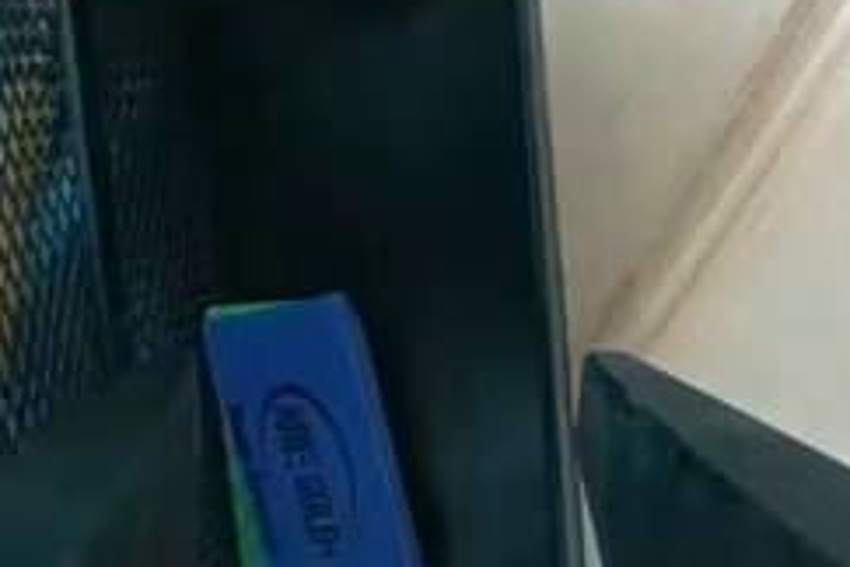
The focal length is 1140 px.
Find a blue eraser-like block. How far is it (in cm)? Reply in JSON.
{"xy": [320, 474], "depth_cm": 15.6}
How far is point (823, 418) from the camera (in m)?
0.150
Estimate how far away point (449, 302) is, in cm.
16.1
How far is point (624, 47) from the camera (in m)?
0.152
